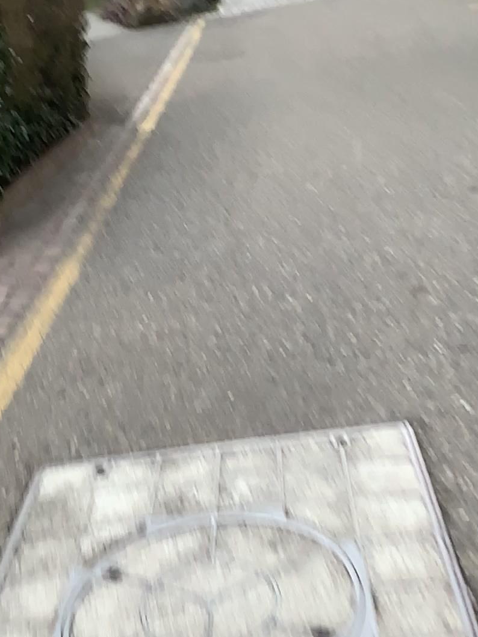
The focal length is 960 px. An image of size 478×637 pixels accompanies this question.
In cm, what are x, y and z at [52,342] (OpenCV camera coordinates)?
(-75, 10, 382)

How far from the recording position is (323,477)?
253cm

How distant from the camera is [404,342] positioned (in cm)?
329

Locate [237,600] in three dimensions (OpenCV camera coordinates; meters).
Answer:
(0.00, 0.62, 2.11)

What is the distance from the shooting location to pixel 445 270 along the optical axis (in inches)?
152

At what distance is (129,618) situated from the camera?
6.88ft

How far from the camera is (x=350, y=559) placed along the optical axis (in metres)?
2.19

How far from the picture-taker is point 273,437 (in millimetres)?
2785

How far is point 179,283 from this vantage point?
13.8 ft

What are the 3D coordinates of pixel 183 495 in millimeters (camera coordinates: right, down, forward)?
(-147, 470, 2531)

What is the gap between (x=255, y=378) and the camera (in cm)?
320

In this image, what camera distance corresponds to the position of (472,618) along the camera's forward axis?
1.97 meters
